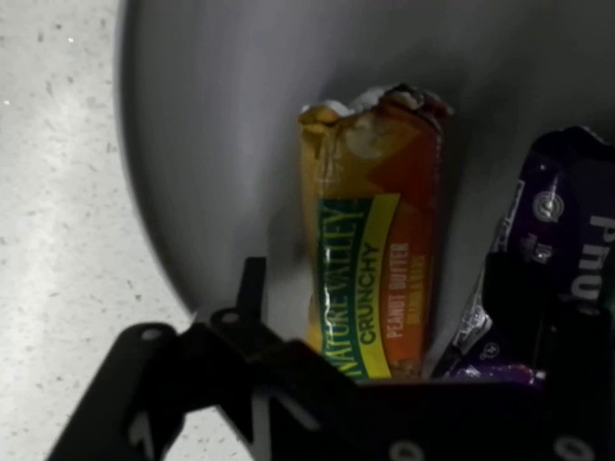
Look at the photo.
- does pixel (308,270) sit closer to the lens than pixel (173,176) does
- nope
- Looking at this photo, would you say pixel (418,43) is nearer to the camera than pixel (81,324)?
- yep
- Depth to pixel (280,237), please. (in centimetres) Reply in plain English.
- I'd say 16.9 cm.
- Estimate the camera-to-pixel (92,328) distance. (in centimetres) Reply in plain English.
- I'd estimate 18.0 cm.
